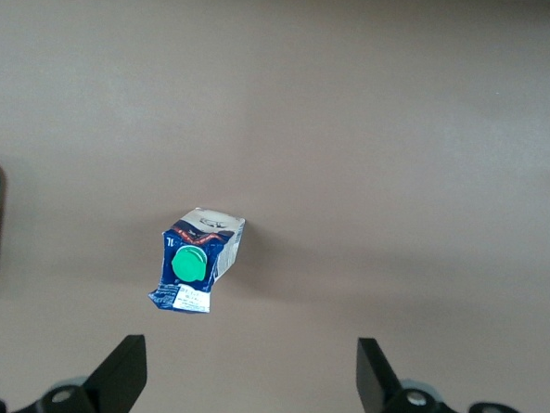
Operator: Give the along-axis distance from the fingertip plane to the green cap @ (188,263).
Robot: 7.1 inches.
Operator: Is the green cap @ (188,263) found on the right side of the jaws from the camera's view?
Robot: No.
